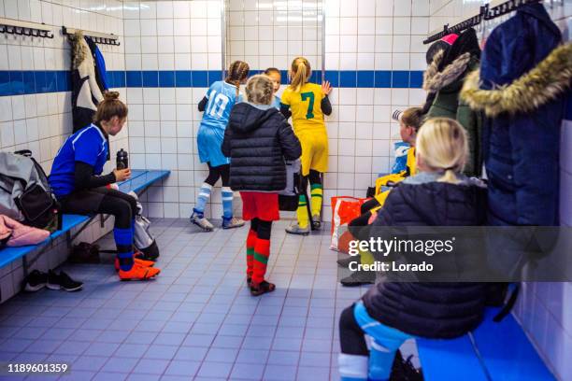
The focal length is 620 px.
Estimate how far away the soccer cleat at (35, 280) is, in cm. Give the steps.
Endpoints: (24, 281), (47, 281)
Physical size ≈ 16.8 cm
Apparent size = 47 - 24 = 23 px
Distance from the camera = focal length × physical size / apparent size = 620 × 16.8 / 23 = 452.9 cm
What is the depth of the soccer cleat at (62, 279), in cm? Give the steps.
Endpoints: (46, 278), (82, 283)
Physical size ≈ 27.4 cm
Apparent size = √((82 - 46)² + (283 - 278)²) = 36 px
Distance from the camera = focal length × physical size / apparent size = 620 × 27.4 / 36 = 471.9 cm
